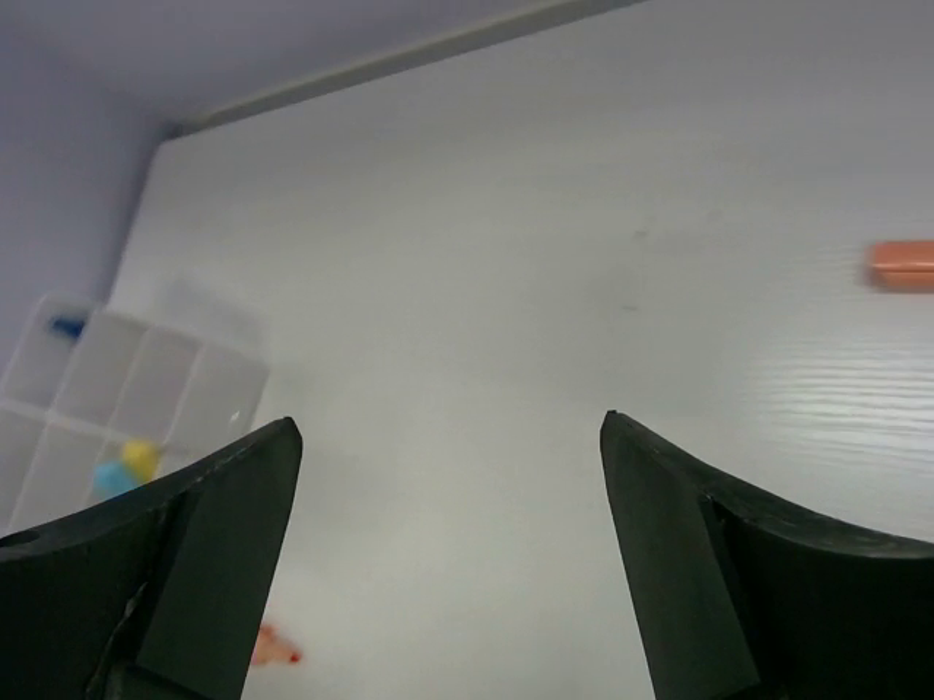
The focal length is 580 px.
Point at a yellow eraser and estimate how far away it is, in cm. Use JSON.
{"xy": [140, 455], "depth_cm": 43.5}
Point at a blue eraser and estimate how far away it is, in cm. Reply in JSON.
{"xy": [114, 480], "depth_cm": 42.3}
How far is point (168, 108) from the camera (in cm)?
74.7
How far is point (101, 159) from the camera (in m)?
0.72
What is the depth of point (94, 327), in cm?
48.0
